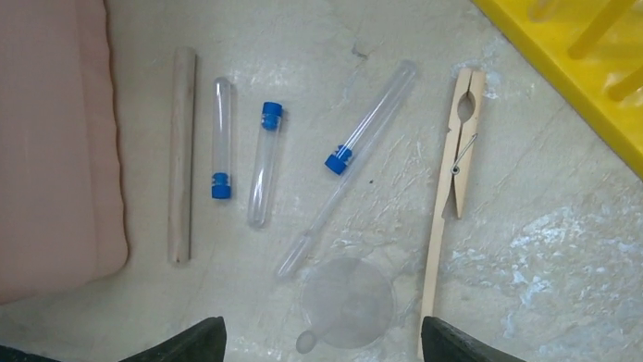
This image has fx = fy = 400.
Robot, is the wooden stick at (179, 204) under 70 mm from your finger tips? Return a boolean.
false

